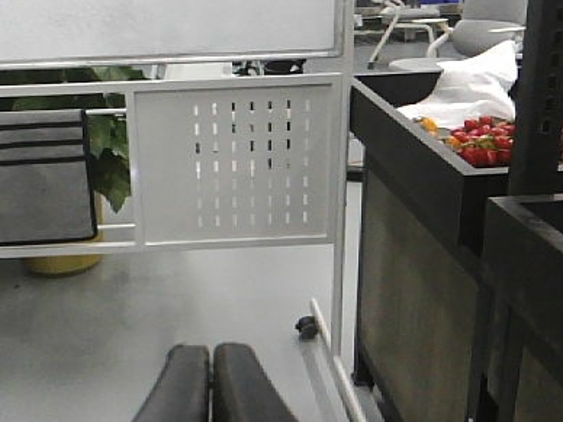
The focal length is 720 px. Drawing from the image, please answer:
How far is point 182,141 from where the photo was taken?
1502 mm

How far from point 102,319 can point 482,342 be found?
1321 mm

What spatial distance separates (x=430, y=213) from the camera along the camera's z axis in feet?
3.550

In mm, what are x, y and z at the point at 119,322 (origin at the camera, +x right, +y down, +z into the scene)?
(-469, 326, 2045)

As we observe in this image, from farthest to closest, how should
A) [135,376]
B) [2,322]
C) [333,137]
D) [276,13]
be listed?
[2,322], [135,376], [333,137], [276,13]

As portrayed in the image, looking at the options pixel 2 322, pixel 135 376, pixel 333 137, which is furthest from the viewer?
pixel 2 322

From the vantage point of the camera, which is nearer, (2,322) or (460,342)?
(460,342)

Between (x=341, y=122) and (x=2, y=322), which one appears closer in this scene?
(x=341, y=122)

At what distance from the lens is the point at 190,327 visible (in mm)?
2022

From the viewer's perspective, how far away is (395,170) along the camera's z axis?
125.0cm

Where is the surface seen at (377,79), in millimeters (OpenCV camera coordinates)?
(207, -287, 1600)

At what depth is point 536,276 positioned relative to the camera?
30.24 inches

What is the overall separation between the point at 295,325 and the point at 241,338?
0.546 ft

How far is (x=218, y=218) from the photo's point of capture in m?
1.573

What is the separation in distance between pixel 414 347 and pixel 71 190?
0.759 meters

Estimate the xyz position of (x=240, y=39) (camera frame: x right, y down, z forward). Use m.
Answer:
(-0.084, -0.344, 1.445)

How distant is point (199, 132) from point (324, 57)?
297mm

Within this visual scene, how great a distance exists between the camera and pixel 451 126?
1.397 meters

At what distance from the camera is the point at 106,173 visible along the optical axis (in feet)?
6.958

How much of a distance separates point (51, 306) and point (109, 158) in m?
0.489

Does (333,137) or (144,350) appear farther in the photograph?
(144,350)

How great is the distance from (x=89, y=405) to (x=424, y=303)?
86.3 centimetres

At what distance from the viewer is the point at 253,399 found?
0.313ft
